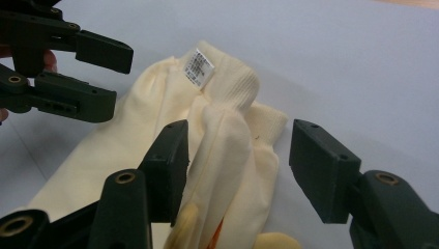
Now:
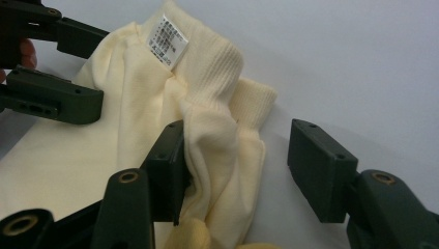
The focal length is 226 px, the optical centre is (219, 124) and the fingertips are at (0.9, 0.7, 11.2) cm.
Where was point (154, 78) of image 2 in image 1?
[186, 95]
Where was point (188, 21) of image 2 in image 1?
[218, 54]
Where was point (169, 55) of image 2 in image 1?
[199, 78]
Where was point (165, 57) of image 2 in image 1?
[196, 80]
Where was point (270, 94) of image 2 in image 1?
[283, 119]
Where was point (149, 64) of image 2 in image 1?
[183, 85]
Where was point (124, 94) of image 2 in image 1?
[162, 108]
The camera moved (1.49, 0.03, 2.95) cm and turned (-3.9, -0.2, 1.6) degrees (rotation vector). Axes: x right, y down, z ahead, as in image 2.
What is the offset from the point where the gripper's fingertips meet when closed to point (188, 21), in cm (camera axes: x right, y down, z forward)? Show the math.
Match in image 1: (218, 54)
Lens distortion: small
With the camera's turn undone = (218, 54) rotated by (3.9, 0.2, -1.6) degrees = (217, 37)
Disparity in x = 217 - 188 = 29 px
Pixels from centre = 217 - 219 = -2 px
Depth = (focal length × move right - pixels from centre × move ahead) / disparity = (226 × 1.49 - (-2) × 2.95) / 29 = (336.74 - (-5.9)) / 29 = 342.64 / 29 = 11.8 cm
Right of the camera = (x - centre x) × depth / focal length = (188 - 219) × 11.8 / 226 = -1.6 cm
Down from the camera = (y - centre y) × depth / focal length = (21 - 124) × 11.8 / 226 = -5.4 cm
Offset = (right, down, depth) - fingertips = (-1.6, -5.4, 11.8) - (0.9, 0.7, 11.2) = (-2.5, -6.1, 0.6) cm
Would closing now pinch that exact spot? no
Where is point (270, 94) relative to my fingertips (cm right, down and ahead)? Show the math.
Match in image 1: (283, 119)
Lens distortion: small
With the camera's turn undone = (283, 119) rotated by (3.9, 0.2, -1.6) degrees = (284, 102)
Disparity in x = 284 - 270 = 14 px
Pixels from centre = 284 - 219 = 65 px
Depth = (focal length × move right - pixels from centre × move ahead) / disparity = (226 × 1.49 - 65 × 2.95) / 14 = (336.74 - 191.75) / 14 = 144.99 / 14 = 10.4 cm
Right of the camera = (x - centre x) × depth / focal length = (270 - 219) × 10.4 / 226 = 2.3 cm
Down from the camera = (y - centre y) × depth / focal length = (94 - 124) × 10.4 / 226 = -1.4 cm
Offset = (right, down, depth) - fingertips = (2.3, -1.4, 10.4) - (0.9, 0.7, 11.2) = (1.4, -2.1, -0.8) cm
Would closing now pinch that exact spot? no
